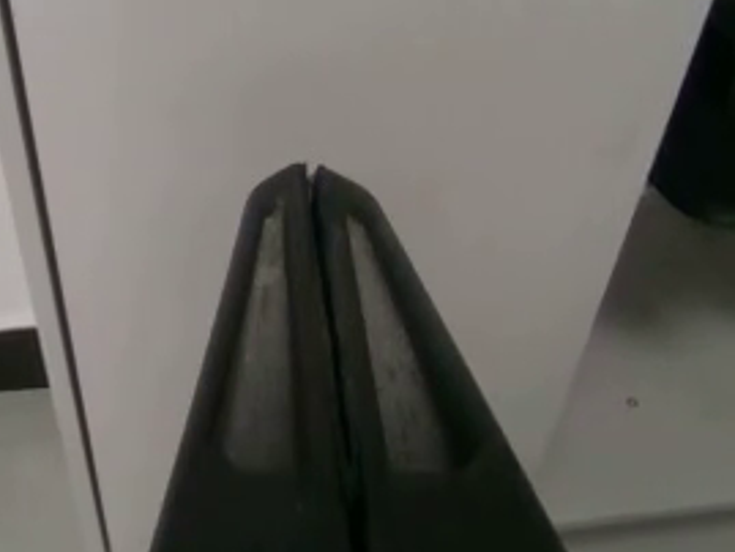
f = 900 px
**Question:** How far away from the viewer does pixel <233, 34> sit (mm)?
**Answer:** 283 mm.

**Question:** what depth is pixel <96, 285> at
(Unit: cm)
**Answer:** 34.0 cm.

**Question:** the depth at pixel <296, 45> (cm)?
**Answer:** 29.4 cm.

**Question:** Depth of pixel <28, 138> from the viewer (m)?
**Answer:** 0.286 m.

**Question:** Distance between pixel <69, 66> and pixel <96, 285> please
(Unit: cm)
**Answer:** 9.8 cm.

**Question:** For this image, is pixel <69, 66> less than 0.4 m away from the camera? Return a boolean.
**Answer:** True

